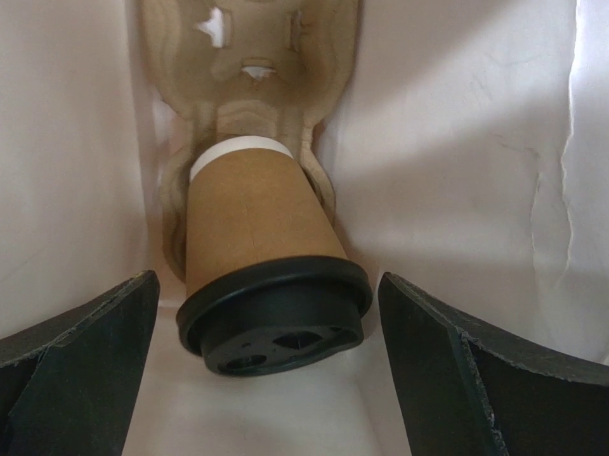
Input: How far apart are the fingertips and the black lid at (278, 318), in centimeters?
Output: 3.1
